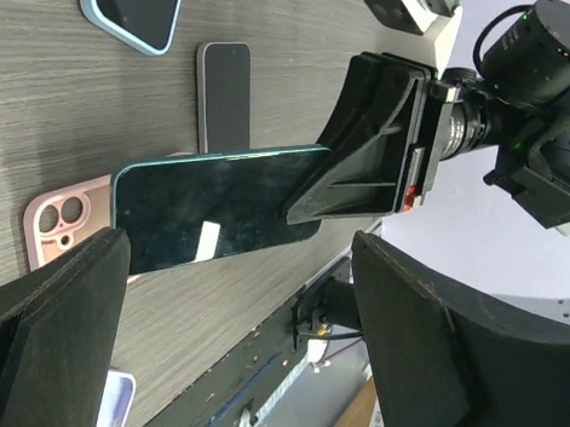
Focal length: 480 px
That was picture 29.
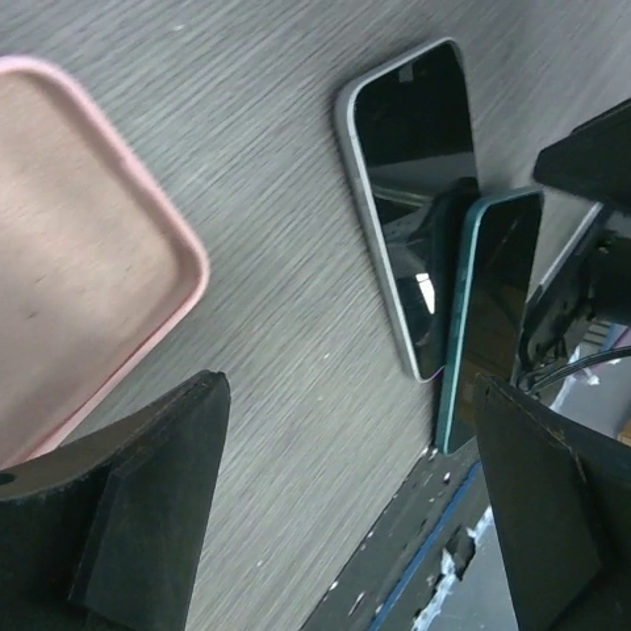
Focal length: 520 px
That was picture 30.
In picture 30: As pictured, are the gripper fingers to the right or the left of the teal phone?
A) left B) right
A
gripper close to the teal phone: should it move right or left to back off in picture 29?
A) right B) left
A
